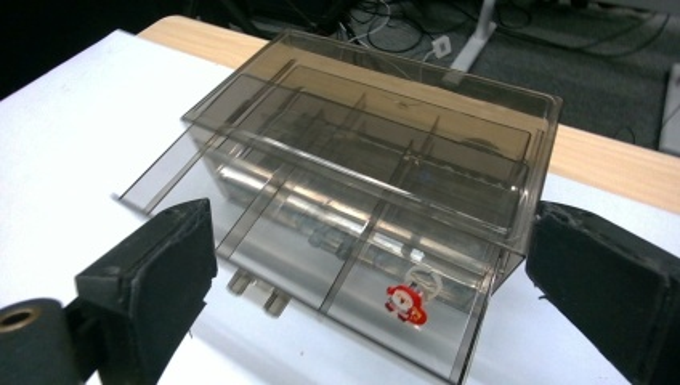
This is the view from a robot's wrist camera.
How far into the scene is the spot at column 440, row 60, counting from the camera? I need it in mm. Just the number.
Answer:
1382
Identify whichever of the spot at column 624, row 318 and the spot at column 520, row 23 lies farther from the camera.
Answer:
spot at column 520, row 23
Now determine: the spot at column 626, row 87 or the spot at column 518, row 286, which is farther from the camera?
Answer:
spot at column 626, row 87
How far does the camera sit from the spot at column 497, row 332? I need it in mm. Just the number.
Answer:
246
What is the depth value of the spot at column 518, row 302? I need it in mm. Just the number.
Answer:
257
